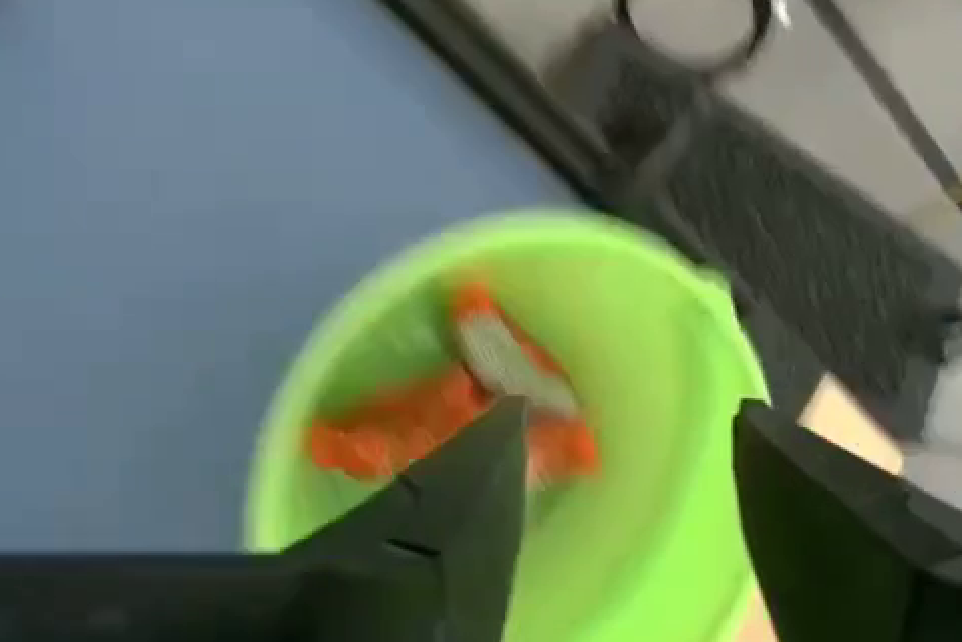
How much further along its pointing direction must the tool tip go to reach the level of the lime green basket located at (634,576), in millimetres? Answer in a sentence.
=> Projected onto the approach axis, the distance from the fingertips to the lime green basket located at (634,576) comes to 69 mm.
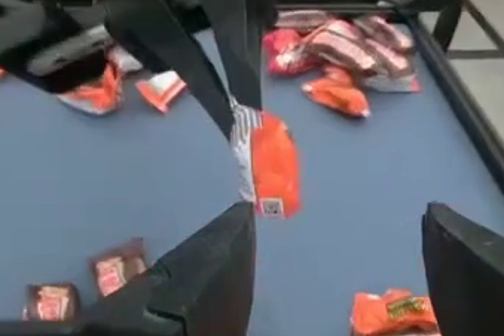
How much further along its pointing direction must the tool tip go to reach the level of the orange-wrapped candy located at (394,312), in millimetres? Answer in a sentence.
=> Projected onto the approach axis, the distance from the fingertips to the orange-wrapped candy located at (394,312) comes to 180 mm.
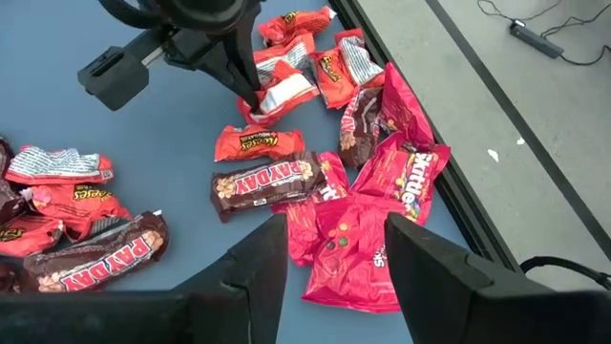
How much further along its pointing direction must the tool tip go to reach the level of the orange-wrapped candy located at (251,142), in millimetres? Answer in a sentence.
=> Projected onto the approach axis, the distance from the fingertips to the orange-wrapped candy located at (251,142) comes to 155 mm.
